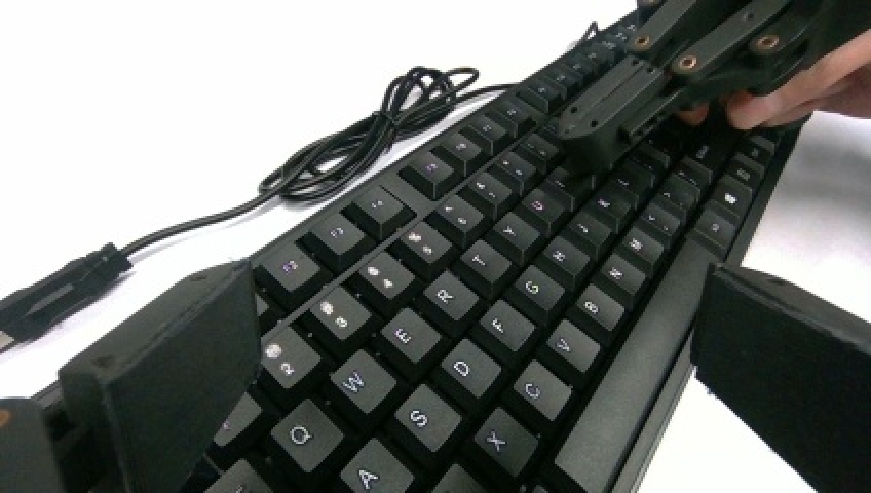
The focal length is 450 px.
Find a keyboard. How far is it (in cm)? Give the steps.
Pixel: (494, 268)
Endpoints: (320, 212), (683, 379)
Span in the image = √((683 - 320)² + (379 - 212)²) = 400 px
Actual span ≈ 13.1 cm
Distance from the camera = focal length × actual span / span in the image = 450 × 13.1 / 400 = 14.7 cm
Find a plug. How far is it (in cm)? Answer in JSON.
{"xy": [62, 286], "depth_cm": 13.4}
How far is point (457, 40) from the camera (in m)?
0.282
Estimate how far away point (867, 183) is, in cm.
25.2
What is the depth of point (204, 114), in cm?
20.4
